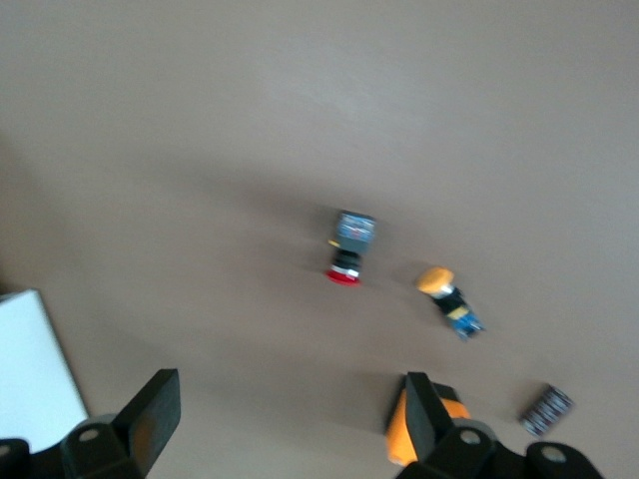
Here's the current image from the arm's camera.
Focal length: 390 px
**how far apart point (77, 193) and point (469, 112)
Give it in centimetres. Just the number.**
43.8

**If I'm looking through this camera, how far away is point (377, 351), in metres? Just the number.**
0.474

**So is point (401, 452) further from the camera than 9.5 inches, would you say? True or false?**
true

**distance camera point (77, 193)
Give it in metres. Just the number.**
0.431

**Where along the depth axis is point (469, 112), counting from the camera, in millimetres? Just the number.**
400

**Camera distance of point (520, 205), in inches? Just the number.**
16.7

